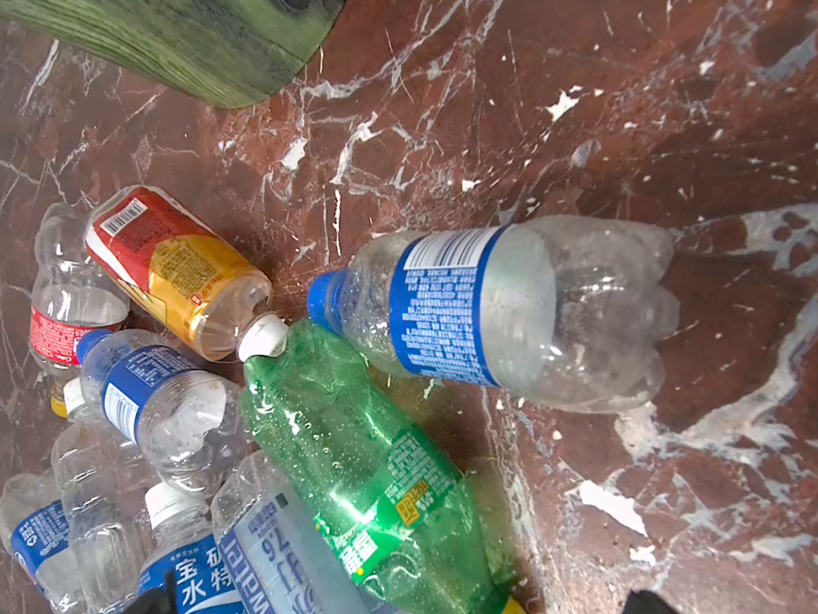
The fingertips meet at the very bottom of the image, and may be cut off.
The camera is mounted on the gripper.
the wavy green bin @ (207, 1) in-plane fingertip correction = Left 8.7 cm, then up 12.1 cm
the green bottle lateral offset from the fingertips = Left 0.5 cm
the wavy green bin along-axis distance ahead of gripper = 21.4 cm
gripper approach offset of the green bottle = 8.3 cm
